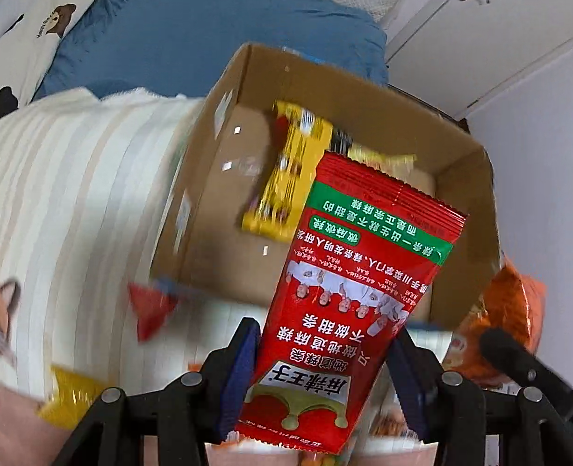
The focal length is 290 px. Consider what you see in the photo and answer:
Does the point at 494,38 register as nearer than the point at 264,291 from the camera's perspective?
No

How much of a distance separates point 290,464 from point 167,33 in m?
1.12

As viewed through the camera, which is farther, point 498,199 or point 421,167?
point 498,199

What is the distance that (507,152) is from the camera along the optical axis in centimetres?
144.6

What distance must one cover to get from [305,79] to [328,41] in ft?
2.71

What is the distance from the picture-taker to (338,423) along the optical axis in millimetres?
93

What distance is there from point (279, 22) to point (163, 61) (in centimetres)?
45.8

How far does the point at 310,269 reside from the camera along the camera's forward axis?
0.09 m

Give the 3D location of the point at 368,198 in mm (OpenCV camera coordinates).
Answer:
(25, -11, 86)

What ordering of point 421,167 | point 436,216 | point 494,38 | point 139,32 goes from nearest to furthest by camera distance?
point 436,216 < point 421,167 < point 139,32 < point 494,38

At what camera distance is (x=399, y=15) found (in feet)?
3.76

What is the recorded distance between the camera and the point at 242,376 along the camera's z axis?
0.275 feet

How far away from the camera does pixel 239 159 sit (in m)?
0.32

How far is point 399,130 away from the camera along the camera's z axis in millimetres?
327

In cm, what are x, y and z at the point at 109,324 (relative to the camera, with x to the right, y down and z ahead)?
(-17.8, 8.6, 23.6)

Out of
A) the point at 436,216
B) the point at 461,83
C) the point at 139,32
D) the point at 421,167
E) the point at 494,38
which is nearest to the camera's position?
the point at 436,216

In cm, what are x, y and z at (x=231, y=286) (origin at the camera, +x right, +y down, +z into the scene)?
(-5.6, 5.3, 28.3)

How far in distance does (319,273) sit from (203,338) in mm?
217

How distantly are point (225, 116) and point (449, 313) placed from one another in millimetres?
345

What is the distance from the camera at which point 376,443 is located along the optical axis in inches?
10.64

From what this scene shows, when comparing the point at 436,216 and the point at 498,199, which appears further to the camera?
the point at 498,199

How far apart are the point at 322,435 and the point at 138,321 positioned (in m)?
0.21

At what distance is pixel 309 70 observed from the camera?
274 millimetres
